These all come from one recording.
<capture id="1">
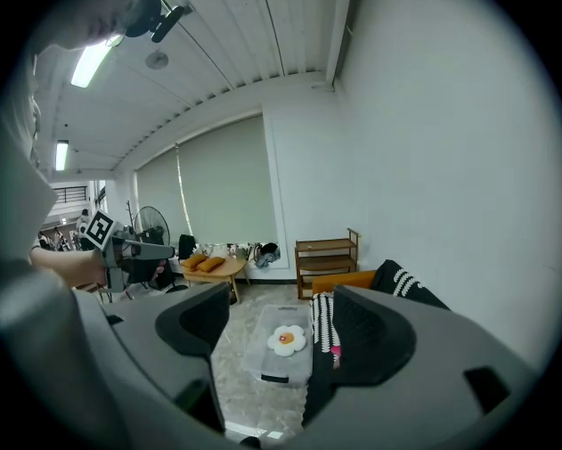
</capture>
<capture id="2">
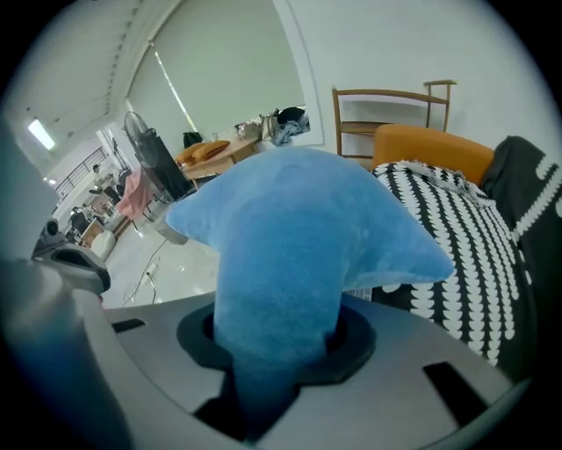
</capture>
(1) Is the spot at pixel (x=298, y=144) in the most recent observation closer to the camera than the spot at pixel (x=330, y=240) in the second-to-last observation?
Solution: Yes.
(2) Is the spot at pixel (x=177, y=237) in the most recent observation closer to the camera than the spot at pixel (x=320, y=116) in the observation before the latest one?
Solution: Yes.
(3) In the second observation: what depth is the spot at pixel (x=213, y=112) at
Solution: 1.29 metres.
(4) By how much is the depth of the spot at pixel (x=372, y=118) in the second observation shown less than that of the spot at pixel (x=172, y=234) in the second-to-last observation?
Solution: 1.67 metres.
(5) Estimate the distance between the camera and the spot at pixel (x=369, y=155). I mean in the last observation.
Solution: 0.96 metres.
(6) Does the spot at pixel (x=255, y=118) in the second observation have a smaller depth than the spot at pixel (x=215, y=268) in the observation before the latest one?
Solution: Yes.
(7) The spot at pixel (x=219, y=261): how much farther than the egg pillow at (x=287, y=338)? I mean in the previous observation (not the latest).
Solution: 0.78 metres.
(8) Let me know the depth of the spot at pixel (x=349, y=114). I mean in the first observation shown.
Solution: 1.38 metres.
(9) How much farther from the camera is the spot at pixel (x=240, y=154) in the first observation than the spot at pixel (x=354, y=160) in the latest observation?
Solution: 0.85 metres.
